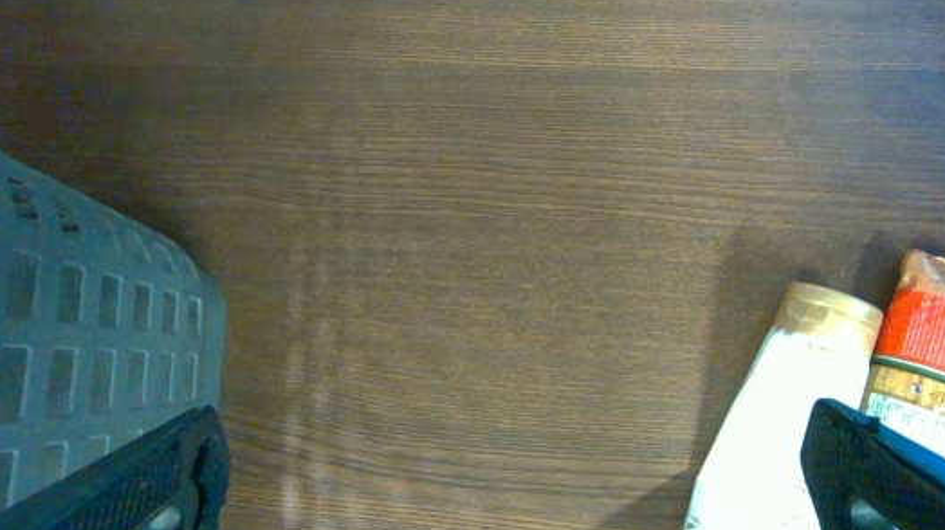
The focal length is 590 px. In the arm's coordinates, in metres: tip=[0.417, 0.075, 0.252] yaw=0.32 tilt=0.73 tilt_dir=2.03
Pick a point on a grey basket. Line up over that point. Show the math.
Grey basket: pixel (82, 307)
Spot straight below the gripper: (572, 402)
Error right in the image ~ -0.200 m
Error up in the image ~ 0.039 m
Image right, in the arm's axes = (cos(yaw), sin(yaw)) = (cos(0.32), sin(0.32)) = (0.949, 0.315)
Image up, in the arm's axes = (-sin(yaw), cos(yaw)) = (-0.315, 0.949)
Move = error right * image right + error up * image up = -0.200 * (0.949, 0.315) + 0.039 * (-0.315, 0.949) = (-0.202, -0.026) m
Target = tip + move = (0.417, 0.075) + (-0.202, -0.026) = (0.215, 0.049) m
Length of the move = sqrt((-0.202)**2 + (-0.026)**2) = 0.204 m
Lined up before moving (within 0.02 m)? 0.204 >= 0.02, so no
